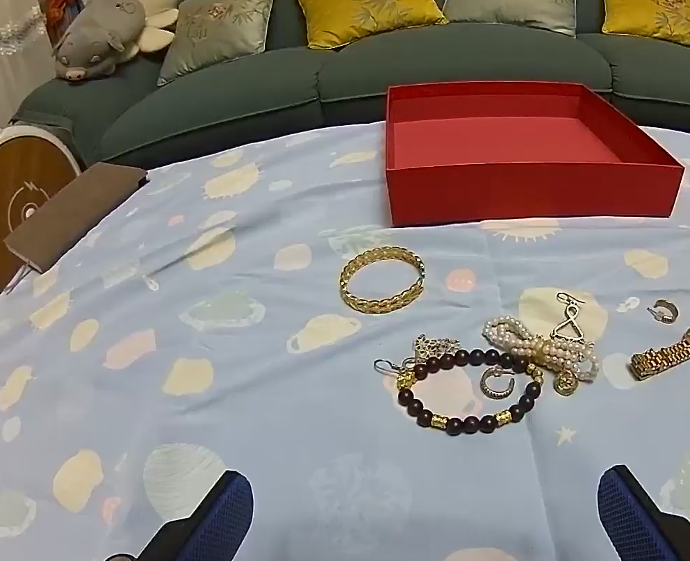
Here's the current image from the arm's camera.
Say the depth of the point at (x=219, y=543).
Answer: 88 millimeters
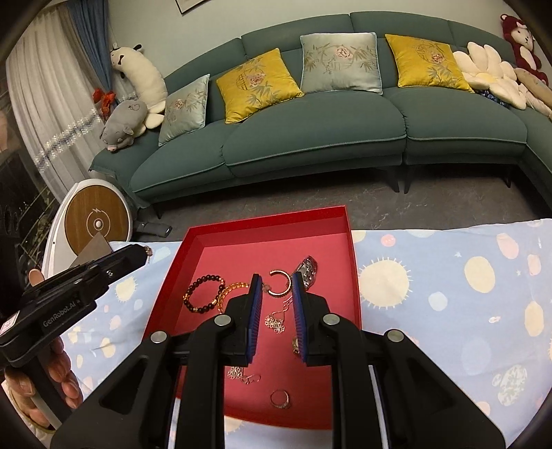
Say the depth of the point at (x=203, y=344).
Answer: 61 millimeters
